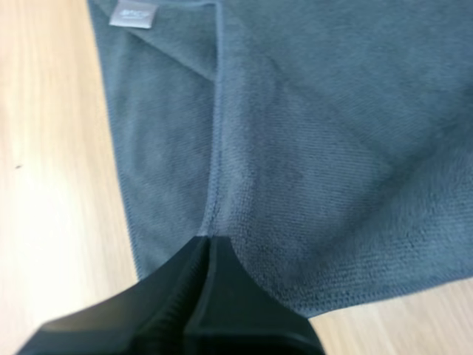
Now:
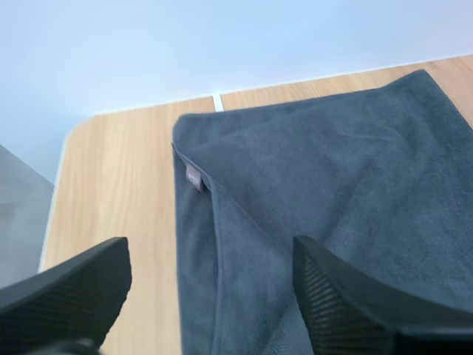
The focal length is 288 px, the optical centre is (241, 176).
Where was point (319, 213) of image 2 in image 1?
[308, 69]
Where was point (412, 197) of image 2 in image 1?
[455, 25]
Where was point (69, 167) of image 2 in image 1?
out of view
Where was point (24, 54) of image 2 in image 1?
out of view
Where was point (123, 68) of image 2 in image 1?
out of view
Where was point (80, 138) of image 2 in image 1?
out of view
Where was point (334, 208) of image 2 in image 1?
[330, 59]
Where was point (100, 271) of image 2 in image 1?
on the gripper
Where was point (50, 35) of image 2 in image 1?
out of view
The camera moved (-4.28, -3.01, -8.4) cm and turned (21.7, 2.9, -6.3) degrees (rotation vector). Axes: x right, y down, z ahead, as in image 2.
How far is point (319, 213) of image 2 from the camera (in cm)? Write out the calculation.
Same point in image 1: (308, 69)
Lens distortion: small
Corrected for the turn = (308, 69) rotated by (-21.7, -2.9, 6.3) degrees = (294, 189)
Disparity in x = 294 - 319 = -25 px
Pixels from centre = 294 - 241 = 53 px
Depth = (focal length × move right - pixels from centre × move ahead) / disparity = (288 × (-4.28) - 53 × (-8.4)) / (-25) = (-1232.64 - (-445.2)) / (-25) = -787.44 / (-25) = 31.5 cm
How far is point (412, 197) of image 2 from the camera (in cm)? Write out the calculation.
Same point in image 1: (455, 25)
Lens distortion: small
Corrected for the turn = (455, 25) rotated by (-21.7, -2.9, 6.3) degrees = (422, 168)
Disparity in y = 168 - 197 = -29 px
Pixels from centre = 168 - 176 = -8 px
Depth = (focal length × move down - pixels from centre × move ahead) / disparity = (288 × (-3.01) - (-8) × (-8.4)) / (-29) = (-866.88 - 67.2) / (-29) = -934.08 / (-29) = 32.2 cm
